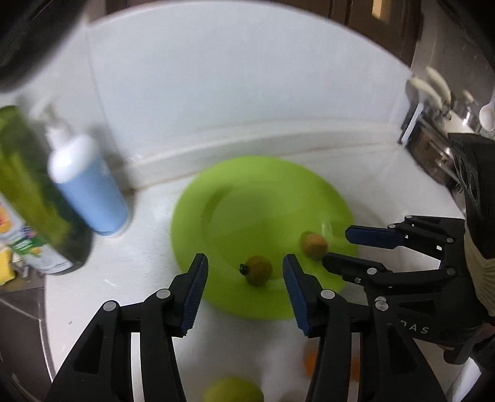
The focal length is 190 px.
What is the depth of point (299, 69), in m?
0.21
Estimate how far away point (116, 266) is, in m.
0.18
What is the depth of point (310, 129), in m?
0.30
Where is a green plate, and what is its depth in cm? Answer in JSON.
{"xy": [246, 207], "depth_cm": 23.9}
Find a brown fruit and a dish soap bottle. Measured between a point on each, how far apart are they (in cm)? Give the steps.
Brown fruit: at (256, 270), depth ≈ 16.7 cm
Dish soap bottle: at (85, 193), depth ≈ 13.6 cm
Gap across the image ≈ 18.0 cm
Depth gap = 16.7 - 13.6 = 3.1 cm
Total distance = √(gap across the image² + depth gap²) = √(18.0² + 3.1²) = 18.3 cm
